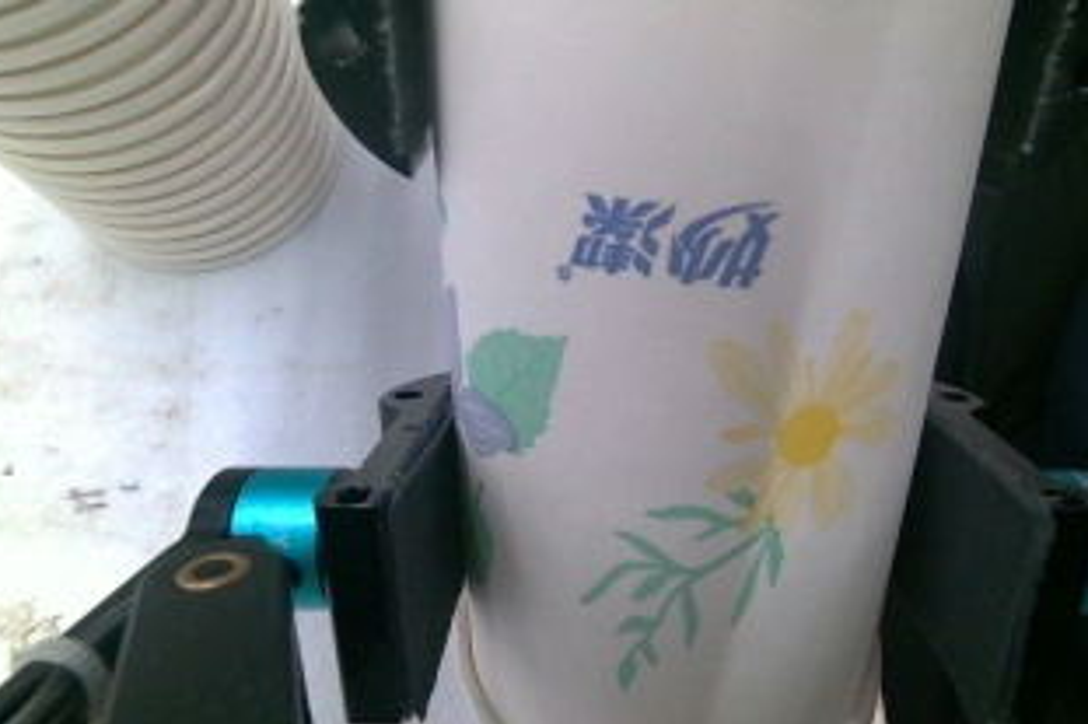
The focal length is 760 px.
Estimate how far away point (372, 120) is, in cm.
6.5
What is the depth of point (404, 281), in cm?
19.1
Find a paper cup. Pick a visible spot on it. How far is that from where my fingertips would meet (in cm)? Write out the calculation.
Where the fingertips would meet: at (670, 469), depth ≈ 11.4 cm
Paper cup: at (711, 152), depth ≈ 5.2 cm
Forward = object depth − fingertip depth = 5.2 − 11.4 = -6.2 cm
Right of the fingertips ≈ -0.2 cm
Down from the fingertips ≈ -2.6 cm
Total distance = √(forward² + right² + down²) = √((-6.2)² + (-0.2)² + (-2.6)²) = 6.7 cm
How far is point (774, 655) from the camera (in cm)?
7.0
